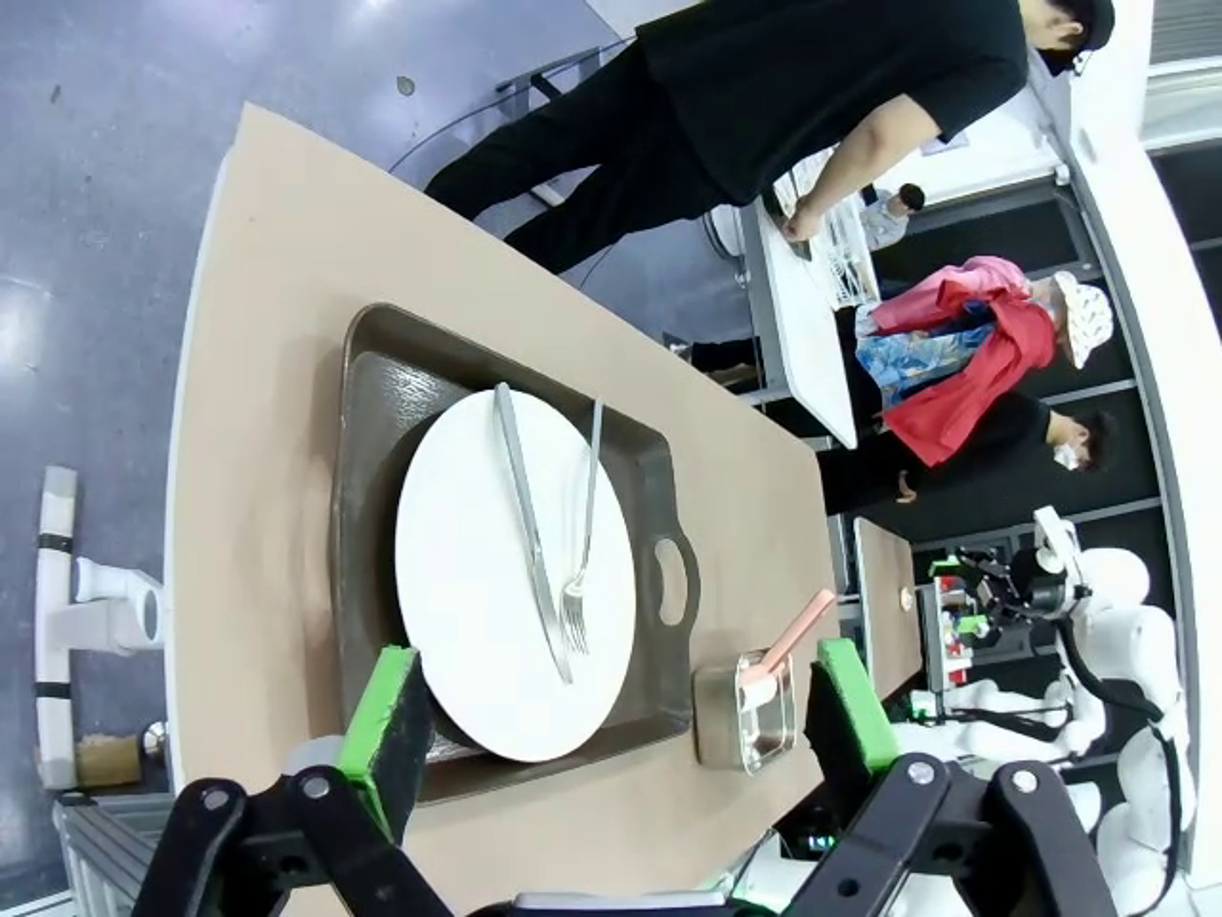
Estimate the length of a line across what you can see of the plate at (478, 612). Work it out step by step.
Real span ≈ 25.1 cm
Edges: (515, 392), (515, 759)
Apparent span = 759 − 392 = 367 px
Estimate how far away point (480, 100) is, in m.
2.08
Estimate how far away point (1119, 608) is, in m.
0.72
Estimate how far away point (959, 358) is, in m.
1.82
